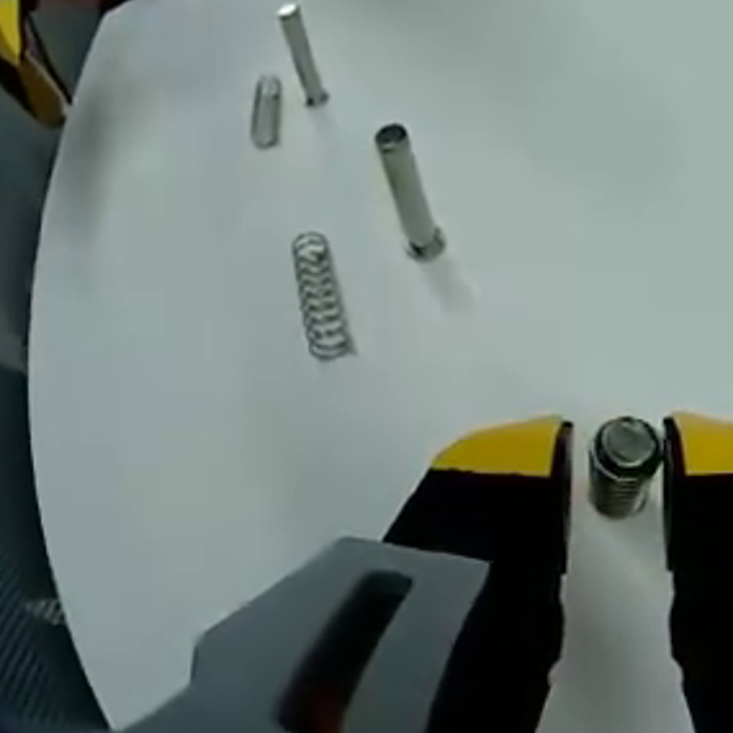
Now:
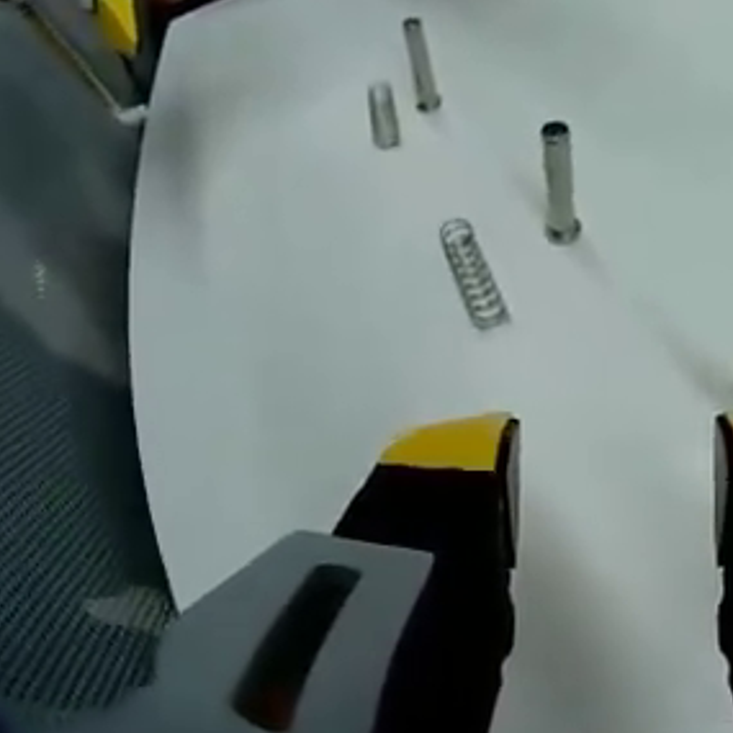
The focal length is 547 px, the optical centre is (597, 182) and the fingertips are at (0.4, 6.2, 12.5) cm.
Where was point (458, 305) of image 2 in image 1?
[301, 331]
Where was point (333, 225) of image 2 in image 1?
[204, 233]
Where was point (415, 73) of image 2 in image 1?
[298, 67]
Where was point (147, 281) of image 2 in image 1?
[50, 294]
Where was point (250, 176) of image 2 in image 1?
[148, 176]
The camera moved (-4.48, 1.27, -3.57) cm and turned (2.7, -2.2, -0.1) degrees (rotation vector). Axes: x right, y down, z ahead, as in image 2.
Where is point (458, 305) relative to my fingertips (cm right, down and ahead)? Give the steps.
In image 1: (301, 331)
Lens distortion: too large to triangulate
Depth by eye ~ 21.8 cm
Right of the camera ~ -5.8 cm
Down from the camera ~ 5.1 cm
Offset = (right, down, depth) - fingertips = (-5.8, 5.1, 21.8) - (0.4, 6.2, 12.5) = (-6.2, -1.1, 9.3) cm
Is that point where the fingertips would close? no
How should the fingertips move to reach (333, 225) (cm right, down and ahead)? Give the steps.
In image 1: (204, 233)
Lens distortion: too large to triangulate
Depth by eye ~ 25.0 cm
Right of the camera ~ -13.2 cm
Down from the camera ~ 2.1 cm
Offset = (right, down, depth) - fingertips = (-13.2, 2.1, 25.0) - (0.4, 6.2, 12.5) = (-13.6, -4.1, 12.5) cm
Is that point where the fingertips would close? no
